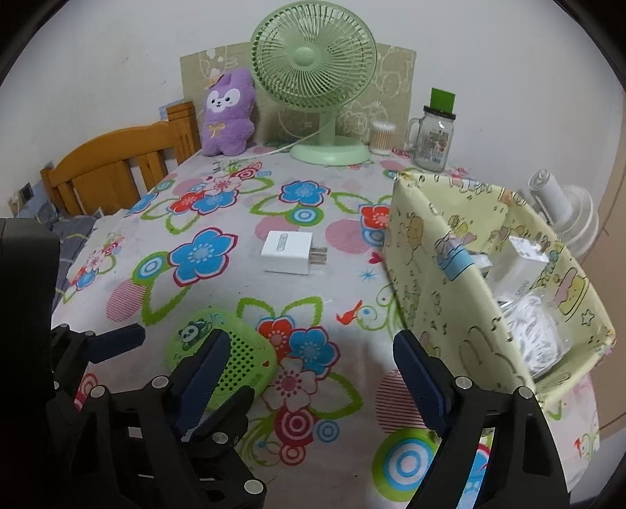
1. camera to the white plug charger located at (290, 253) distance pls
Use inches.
8.6 in
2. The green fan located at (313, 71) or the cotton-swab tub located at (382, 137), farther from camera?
the cotton-swab tub
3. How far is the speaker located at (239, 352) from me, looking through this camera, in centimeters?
16.6 cm
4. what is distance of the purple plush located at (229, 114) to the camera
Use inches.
16.7 in
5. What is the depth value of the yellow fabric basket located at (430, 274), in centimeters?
13.9 cm
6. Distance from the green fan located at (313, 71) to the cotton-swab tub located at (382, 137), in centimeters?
24.1 cm
